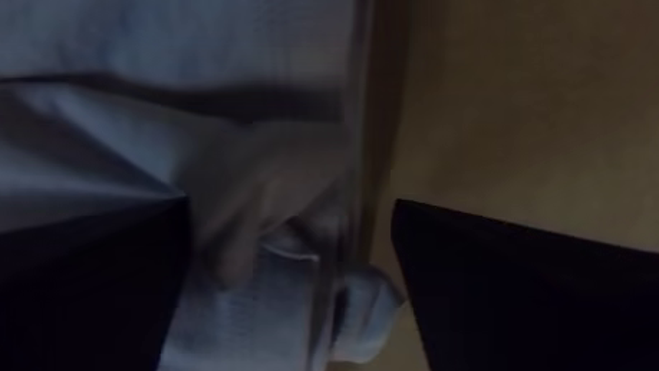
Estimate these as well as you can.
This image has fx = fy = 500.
- the spot at x=381, y=141 depth from viewpoint (centimeters): 12.1
- distance camera to the spot at x=329, y=55 (centimeters): 9.4
- proximity winner the spot at x=586, y=78 vs the spot at x=214, y=66: spot at x=214, y=66
